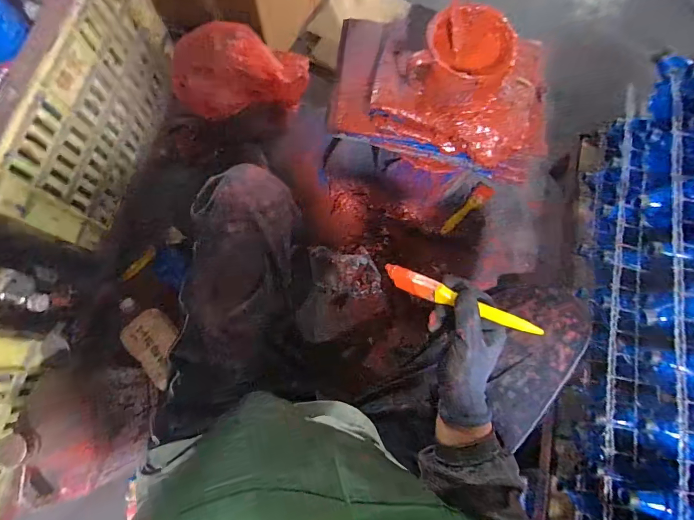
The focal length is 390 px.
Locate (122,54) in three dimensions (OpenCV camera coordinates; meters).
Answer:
(-0.415, -0.379, 0.714)

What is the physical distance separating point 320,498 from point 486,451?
0.738 feet

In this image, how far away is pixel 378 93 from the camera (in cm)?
69.5

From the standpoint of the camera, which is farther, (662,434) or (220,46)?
(220,46)

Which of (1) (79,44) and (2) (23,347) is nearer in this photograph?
(1) (79,44)

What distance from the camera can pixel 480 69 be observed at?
60.4 centimetres

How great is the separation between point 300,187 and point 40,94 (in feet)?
1.852

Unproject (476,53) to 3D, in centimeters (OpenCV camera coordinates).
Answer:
(20.3, -32.3, 60.5)

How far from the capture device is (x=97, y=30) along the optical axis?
25.34 inches

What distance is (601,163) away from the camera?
751 millimetres

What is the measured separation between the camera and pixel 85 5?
0.608 metres

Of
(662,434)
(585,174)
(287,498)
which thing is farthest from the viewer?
(585,174)

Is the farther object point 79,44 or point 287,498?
point 79,44

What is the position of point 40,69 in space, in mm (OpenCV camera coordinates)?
(-446, -276, 562)

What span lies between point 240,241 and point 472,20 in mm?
499

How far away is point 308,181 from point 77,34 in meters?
0.542

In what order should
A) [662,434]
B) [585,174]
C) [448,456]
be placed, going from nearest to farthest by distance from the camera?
[448,456]
[662,434]
[585,174]

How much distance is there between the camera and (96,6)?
0.630 metres

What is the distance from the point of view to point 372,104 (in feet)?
2.288

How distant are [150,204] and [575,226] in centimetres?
94.8

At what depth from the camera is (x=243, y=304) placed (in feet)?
1.617

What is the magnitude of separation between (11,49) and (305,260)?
1.963 ft

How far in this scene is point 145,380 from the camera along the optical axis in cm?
78.4
